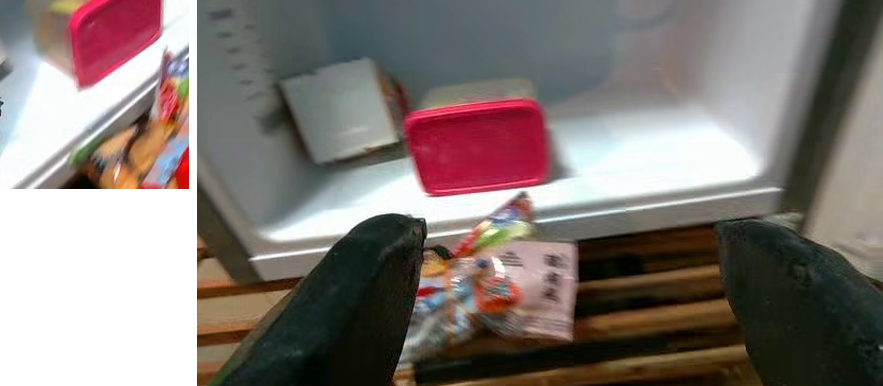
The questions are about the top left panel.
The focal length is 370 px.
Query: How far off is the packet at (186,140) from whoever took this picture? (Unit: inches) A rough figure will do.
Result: approximately 10 in
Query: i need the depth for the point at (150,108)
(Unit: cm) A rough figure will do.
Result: approximately 30 cm
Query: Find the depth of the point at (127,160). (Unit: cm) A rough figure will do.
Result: approximately 25 cm
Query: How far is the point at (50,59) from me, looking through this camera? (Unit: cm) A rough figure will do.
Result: approximately 30 cm
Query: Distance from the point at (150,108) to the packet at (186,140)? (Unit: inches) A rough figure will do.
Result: approximately 2 in
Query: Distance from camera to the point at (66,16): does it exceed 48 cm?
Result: no
